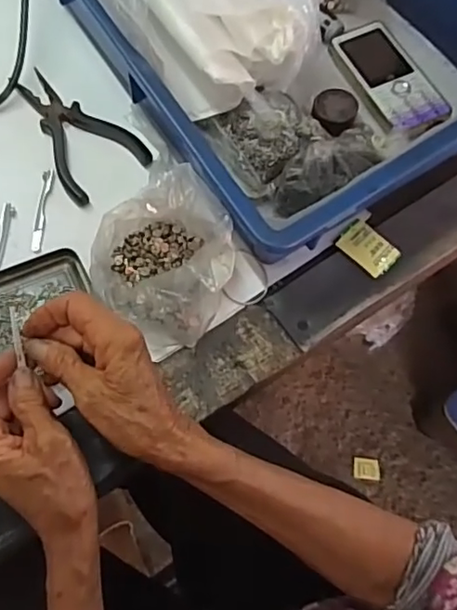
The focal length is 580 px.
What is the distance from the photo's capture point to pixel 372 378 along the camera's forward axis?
1198mm

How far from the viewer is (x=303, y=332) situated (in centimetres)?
46.2

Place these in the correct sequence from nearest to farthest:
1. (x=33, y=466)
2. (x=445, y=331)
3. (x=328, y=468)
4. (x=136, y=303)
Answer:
(x=33, y=466) < (x=136, y=303) < (x=328, y=468) < (x=445, y=331)

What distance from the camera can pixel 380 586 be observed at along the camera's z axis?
1.198ft

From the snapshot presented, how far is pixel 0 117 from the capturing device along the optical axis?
51.2 cm

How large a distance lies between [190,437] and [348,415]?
86.3cm

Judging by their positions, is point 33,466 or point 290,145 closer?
point 33,466

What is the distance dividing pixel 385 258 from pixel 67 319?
275mm

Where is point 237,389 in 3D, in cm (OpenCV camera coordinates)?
(0.6, 6.4, 44.3)

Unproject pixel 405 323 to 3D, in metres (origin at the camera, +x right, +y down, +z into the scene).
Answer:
(0.359, 0.037, 1.238)

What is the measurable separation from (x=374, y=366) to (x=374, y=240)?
0.752 m

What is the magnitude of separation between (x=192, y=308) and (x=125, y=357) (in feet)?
0.391

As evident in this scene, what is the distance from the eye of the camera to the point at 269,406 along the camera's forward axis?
1142 mm

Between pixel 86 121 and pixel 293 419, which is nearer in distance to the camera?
pixel 86 121

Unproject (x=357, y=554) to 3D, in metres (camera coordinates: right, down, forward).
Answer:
(0.076, 0.151, 0.362)

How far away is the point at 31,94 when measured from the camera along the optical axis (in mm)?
521

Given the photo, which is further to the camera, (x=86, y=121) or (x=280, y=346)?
(x=86, y=121)

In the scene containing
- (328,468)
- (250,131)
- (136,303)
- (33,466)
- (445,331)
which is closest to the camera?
(33,466)

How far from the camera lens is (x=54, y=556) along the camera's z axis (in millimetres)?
319

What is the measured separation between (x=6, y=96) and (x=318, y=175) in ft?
0.984

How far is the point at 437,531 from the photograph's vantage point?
0.377 metres

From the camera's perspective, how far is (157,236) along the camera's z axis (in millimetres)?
469

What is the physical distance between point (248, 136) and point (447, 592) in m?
0.353
